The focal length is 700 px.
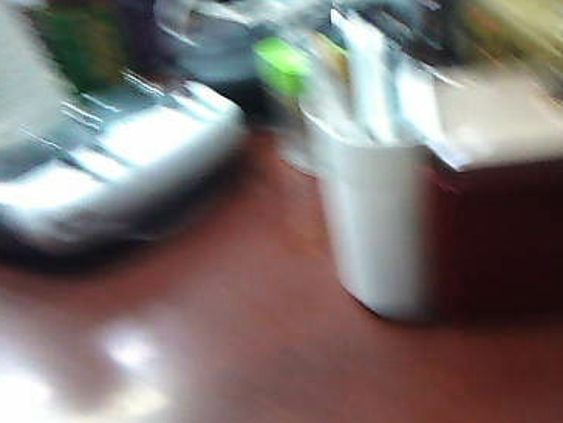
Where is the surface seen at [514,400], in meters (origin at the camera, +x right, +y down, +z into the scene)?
(0.096, 0.078, 0.281)

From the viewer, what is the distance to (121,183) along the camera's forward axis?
42.8cm

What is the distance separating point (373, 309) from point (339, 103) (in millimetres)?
101

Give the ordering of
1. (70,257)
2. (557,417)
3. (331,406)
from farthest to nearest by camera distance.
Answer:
(70,257), (331,406), (557,417)

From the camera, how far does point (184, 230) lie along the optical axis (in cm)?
45.2

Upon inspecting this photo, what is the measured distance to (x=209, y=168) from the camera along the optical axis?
0.49 meters

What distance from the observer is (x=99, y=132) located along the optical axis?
0.46m

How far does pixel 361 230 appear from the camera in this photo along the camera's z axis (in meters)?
0.32

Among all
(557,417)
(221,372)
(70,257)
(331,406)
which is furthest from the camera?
(70,257)

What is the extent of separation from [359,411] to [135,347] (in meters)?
0.12

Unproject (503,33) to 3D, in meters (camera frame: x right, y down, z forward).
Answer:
(0.148, -0.120, 0.460)

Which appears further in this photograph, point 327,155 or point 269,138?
point 269,138

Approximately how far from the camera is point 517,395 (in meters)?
0.28

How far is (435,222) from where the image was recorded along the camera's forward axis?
0.30 meters

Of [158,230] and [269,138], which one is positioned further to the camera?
[269,138]

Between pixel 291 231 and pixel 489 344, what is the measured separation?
15.3cm

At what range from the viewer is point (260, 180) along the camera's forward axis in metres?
0.49

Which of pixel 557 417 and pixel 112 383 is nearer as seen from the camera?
pixel 557 417

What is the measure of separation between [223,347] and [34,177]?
0.16 metres

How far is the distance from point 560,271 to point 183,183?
253mm

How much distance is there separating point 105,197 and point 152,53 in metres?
0.36

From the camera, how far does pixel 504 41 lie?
0.46 meters

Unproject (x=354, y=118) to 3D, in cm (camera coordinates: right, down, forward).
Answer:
(3.2, -4.1, 31.0)
